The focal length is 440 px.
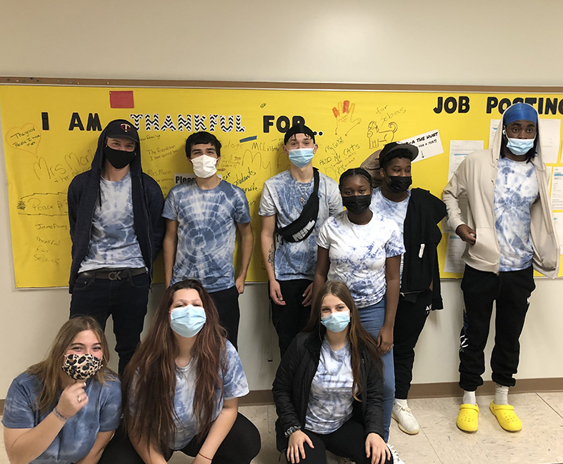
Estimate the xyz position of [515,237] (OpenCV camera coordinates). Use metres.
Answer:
(1.34, 0.03, 2.53)

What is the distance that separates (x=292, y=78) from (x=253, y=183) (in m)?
0.66

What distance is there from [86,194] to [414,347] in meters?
2.21

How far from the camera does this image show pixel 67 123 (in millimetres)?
2509

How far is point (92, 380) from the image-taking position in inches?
65.6

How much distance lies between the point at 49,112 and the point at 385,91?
194cm

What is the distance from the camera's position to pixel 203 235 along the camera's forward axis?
2406 mm

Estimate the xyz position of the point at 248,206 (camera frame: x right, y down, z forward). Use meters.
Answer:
(-0.19, -0.15, 2.55)

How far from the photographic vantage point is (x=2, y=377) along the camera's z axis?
273 centimetres

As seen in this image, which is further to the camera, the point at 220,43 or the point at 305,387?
the point at 220,43

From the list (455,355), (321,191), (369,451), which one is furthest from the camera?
(455,355)

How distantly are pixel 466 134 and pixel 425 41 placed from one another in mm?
614

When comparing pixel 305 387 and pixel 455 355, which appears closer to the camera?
pixel 305 387

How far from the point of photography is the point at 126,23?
97.6 inches

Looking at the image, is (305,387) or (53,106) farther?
(53,106)

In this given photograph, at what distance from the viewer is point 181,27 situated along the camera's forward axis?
2504mm

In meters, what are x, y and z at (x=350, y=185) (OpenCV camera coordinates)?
(0.32, -0.22, 2.06)

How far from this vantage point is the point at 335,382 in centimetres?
199

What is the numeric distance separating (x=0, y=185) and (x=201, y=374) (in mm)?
1730

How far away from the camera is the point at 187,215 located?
2.40 metres

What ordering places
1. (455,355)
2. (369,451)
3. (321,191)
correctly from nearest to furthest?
(369,451)
(321,191)
(455,355)

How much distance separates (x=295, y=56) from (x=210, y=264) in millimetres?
1305

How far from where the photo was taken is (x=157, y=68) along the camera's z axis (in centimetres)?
253
